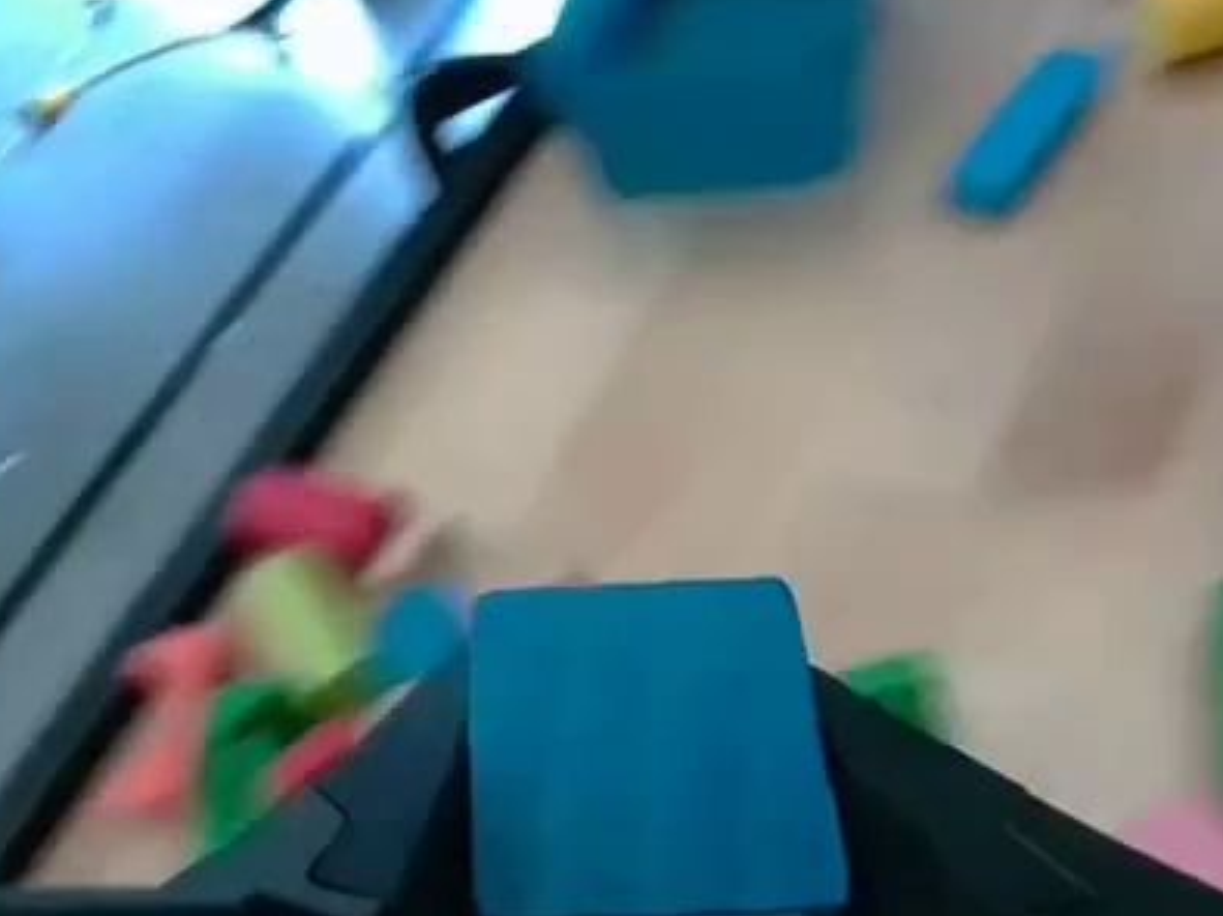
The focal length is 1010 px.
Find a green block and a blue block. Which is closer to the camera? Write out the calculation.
Green block: pixel (299, 616), depth: about 33.5 cm
Blue block: pixel (659, 830), depth: about 7.9 cm
Compare the depths: 7.9 < 33.5
Answer: blue block
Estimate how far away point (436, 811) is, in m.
0.073
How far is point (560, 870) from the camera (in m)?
0.078
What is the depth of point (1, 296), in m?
2.341
